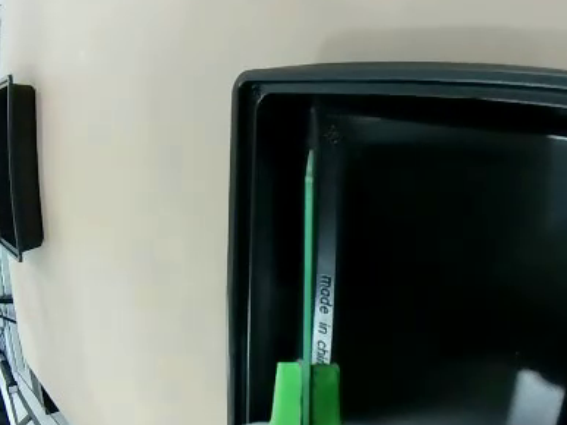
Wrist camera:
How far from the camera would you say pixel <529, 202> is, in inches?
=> about 5.5 in
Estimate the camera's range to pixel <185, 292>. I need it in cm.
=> about 29.4 cm
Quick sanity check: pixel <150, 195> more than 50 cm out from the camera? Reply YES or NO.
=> NO
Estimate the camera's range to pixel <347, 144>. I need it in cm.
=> about 18.6 cm
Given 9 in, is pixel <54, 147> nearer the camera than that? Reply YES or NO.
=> NO
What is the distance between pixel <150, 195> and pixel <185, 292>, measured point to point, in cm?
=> about 6.4 cm
